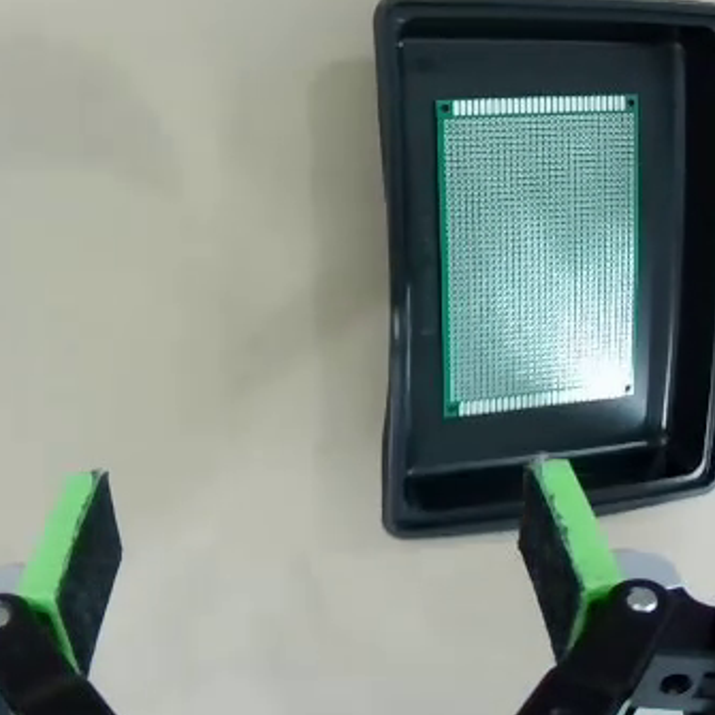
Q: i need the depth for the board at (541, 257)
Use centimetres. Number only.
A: 28.3
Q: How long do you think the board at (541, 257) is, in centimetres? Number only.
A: 12.1
